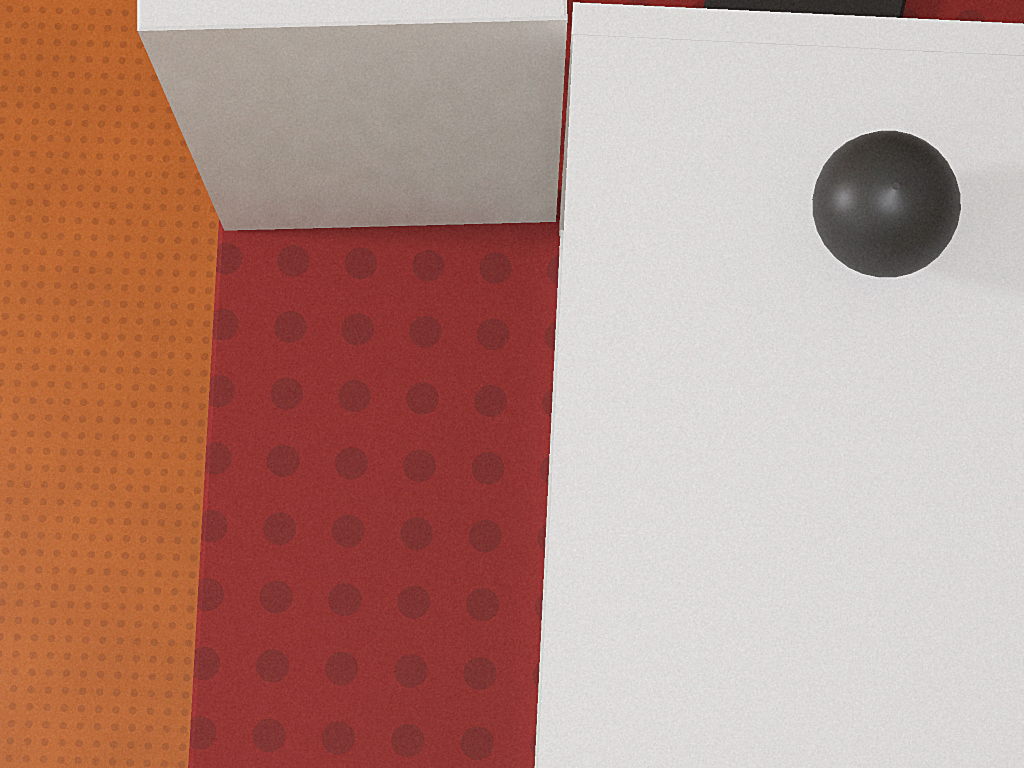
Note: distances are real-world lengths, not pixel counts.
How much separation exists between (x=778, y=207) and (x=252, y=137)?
21.8 centimetres

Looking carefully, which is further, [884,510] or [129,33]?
[129,33]

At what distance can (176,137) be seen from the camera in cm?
193.0

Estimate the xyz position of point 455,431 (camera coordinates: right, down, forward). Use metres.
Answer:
(-0.022, 0.018, 1.115)

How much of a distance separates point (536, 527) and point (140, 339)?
2.759 ft

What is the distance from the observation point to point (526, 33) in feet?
2.894

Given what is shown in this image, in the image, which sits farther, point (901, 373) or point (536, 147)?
point (536, 147)

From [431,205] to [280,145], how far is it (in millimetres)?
106

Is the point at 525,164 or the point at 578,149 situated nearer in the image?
the point at 578,149

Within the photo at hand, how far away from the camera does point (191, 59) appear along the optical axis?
900 millimetres

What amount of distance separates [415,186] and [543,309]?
87 millimetres

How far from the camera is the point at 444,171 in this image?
41.15 inches

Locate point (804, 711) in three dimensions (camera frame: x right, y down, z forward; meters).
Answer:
(0.085, 0.095, 0.831)

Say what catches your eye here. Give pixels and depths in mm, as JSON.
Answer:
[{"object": "ball", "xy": [886, 204], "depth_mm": 815}]

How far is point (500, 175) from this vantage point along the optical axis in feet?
3.455

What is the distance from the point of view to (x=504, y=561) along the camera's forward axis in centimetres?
110.6

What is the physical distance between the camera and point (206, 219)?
192.0 centimetres

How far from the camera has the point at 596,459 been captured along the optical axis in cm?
84.5
